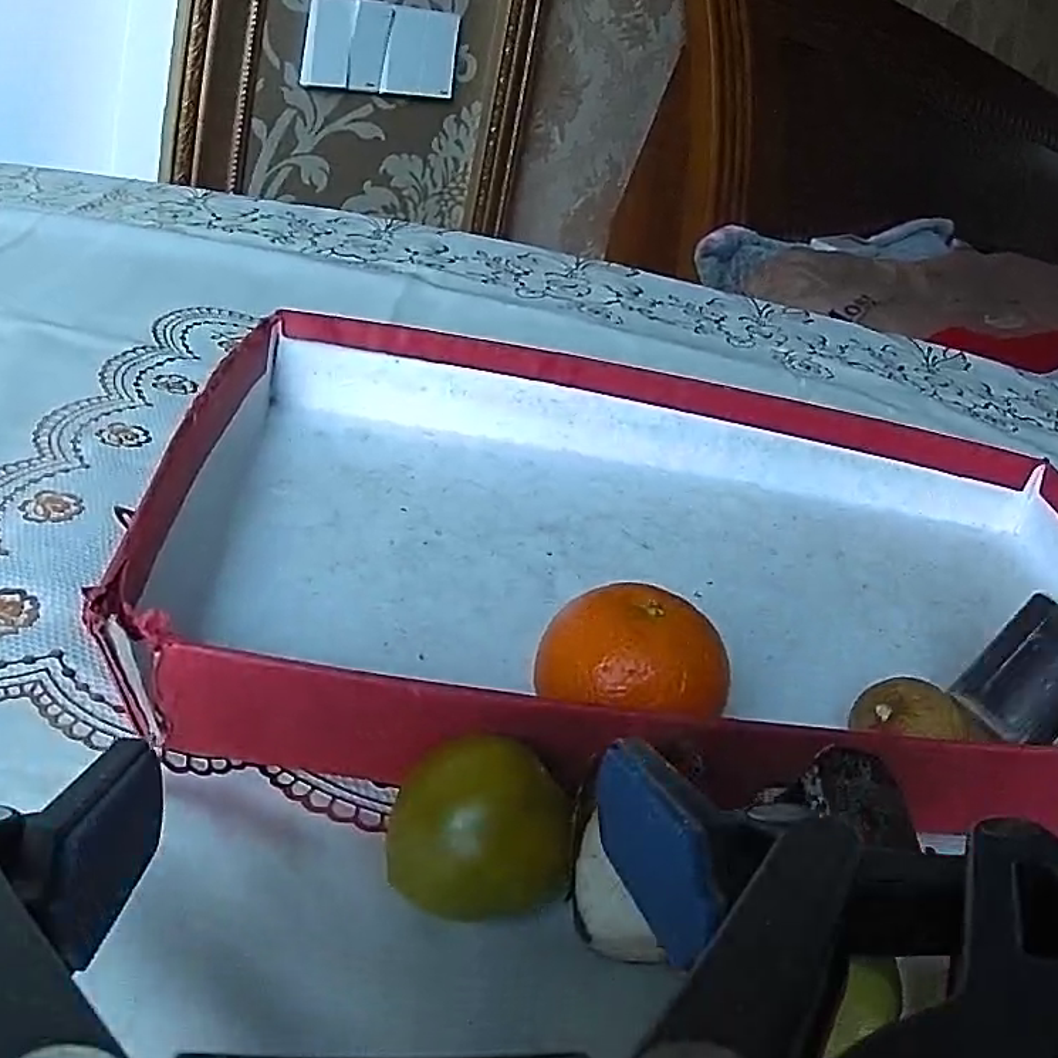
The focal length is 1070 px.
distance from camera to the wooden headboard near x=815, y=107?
approx. 1.311 m
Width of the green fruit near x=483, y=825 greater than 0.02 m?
yes
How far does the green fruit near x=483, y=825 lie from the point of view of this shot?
approx. 0.177 m
